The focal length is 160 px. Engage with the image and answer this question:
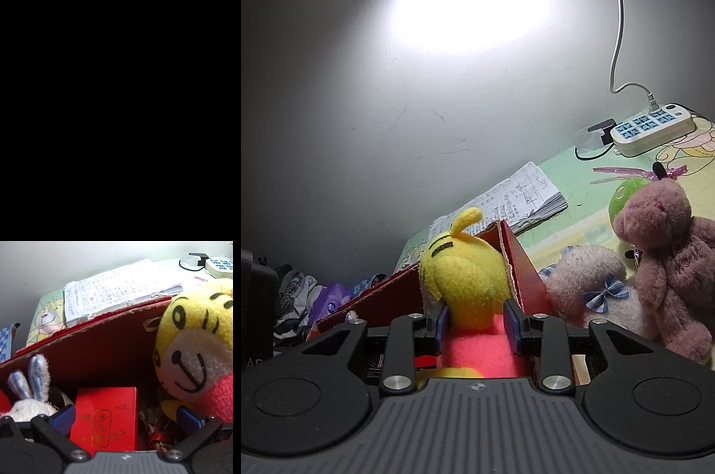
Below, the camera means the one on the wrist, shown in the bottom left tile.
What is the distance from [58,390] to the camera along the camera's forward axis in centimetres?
20.1

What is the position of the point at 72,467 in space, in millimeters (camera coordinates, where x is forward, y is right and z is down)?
(51, -18, 42)

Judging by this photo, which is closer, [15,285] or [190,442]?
[190,442]

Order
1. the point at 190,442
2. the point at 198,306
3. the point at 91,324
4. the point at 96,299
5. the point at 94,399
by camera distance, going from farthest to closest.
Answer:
the point at 96,299
the point at 94,399
the point at 91,324
the point at 198,306
the point at 190,442

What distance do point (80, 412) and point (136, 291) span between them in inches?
11.78

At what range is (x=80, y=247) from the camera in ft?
1.357

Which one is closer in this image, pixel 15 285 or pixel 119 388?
pixel 119 388

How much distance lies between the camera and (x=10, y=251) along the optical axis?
351 millimetres

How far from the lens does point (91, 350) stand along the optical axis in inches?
7.16

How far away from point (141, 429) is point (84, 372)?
0.340ft

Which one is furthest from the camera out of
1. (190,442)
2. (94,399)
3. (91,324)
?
(94,399)

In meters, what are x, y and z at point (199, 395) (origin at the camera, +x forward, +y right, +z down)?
(0.119, 0.068, 0.031)

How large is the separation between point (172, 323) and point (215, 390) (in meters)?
0.066

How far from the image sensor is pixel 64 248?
0.403 m

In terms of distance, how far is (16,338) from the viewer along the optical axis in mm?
589

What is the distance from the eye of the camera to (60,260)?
43.2cm

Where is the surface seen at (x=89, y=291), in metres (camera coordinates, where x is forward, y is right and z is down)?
(0.414, -0.073, -0.178)

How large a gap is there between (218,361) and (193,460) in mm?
79

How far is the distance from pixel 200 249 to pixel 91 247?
1.287 feet

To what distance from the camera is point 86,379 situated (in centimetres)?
21.5

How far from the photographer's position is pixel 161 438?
0.157 m

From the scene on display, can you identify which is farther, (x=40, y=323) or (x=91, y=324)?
(x=40, y=323)

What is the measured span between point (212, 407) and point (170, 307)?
0.092 meters
